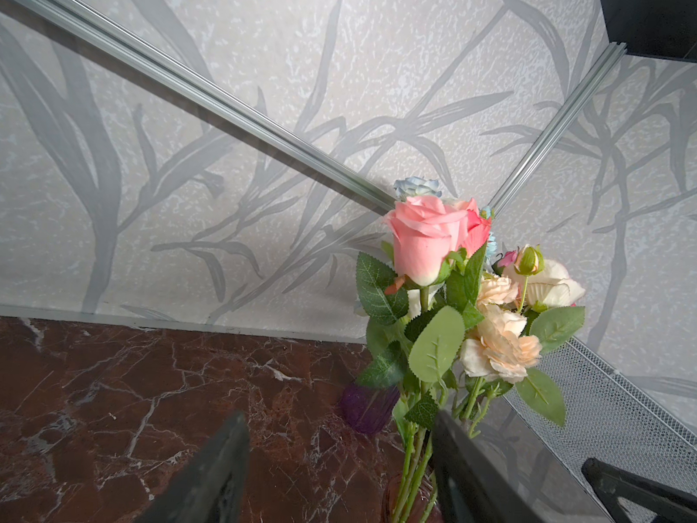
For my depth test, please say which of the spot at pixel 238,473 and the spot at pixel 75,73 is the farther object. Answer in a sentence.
I think the spot at pixel 75,73.
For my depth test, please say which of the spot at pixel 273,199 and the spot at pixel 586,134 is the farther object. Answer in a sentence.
I think the spot at pixel 586,134.
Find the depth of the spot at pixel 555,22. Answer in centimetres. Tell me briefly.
Looks like 62.4 centimeters.
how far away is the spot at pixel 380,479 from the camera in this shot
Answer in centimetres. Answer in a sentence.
The depth is 54.9 centimeters.
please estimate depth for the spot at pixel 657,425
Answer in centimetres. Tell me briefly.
Estimated at 54.8 centimeters.
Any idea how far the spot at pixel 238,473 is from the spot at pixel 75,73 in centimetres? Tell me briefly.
Close to 46.6 centimeters.
